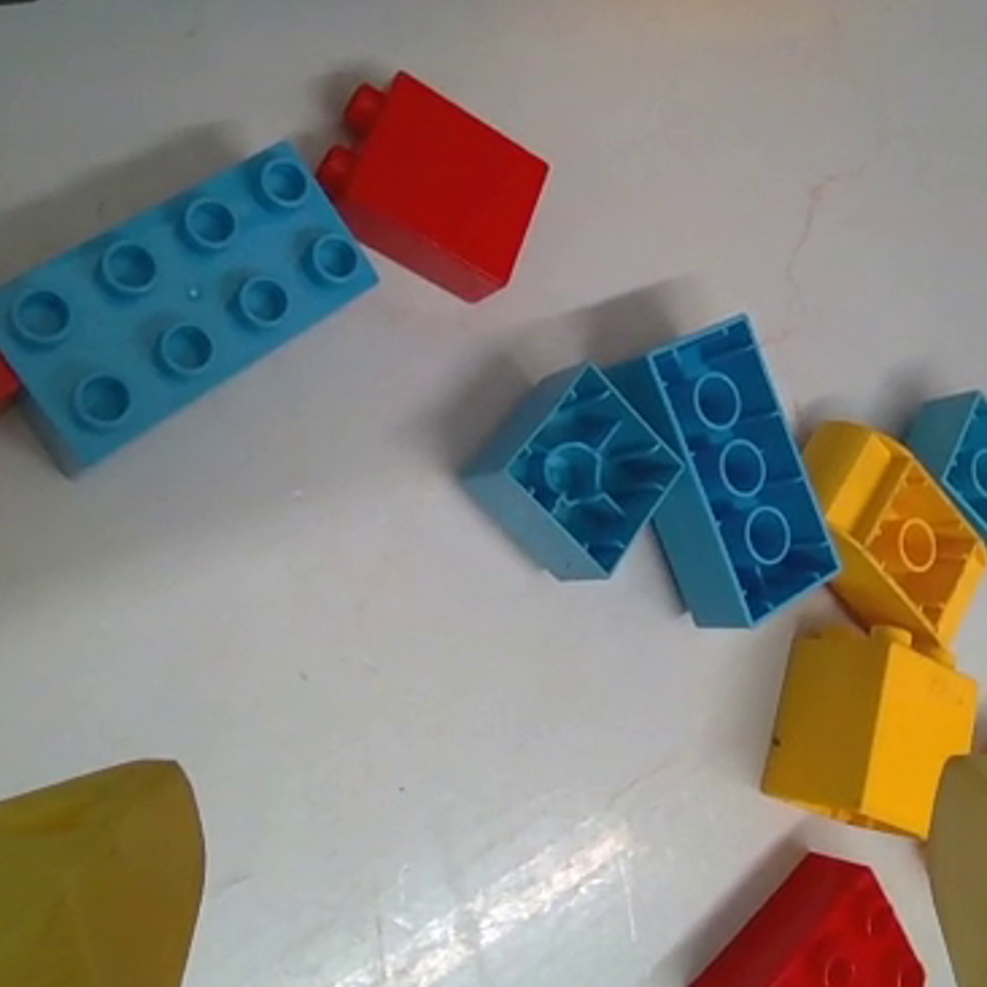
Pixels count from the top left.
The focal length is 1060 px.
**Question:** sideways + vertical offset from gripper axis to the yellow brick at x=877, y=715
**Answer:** right 0.070 m, down 0.087 m

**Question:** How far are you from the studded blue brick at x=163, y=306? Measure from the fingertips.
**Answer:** 0.120 m

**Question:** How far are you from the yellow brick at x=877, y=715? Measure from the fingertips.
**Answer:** 0.159 m

